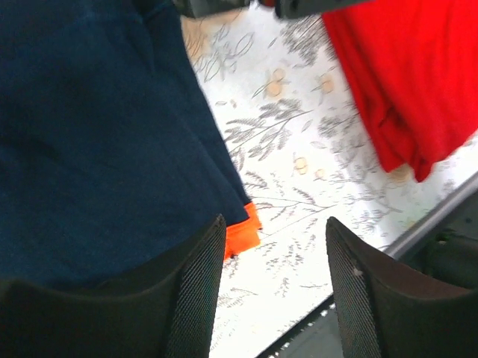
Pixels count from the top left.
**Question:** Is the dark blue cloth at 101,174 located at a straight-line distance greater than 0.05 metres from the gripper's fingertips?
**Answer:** yes

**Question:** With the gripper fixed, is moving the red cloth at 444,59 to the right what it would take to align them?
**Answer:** no

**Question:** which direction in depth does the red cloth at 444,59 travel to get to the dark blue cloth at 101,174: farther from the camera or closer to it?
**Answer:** closer

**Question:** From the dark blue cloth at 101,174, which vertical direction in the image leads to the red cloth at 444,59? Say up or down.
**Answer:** up

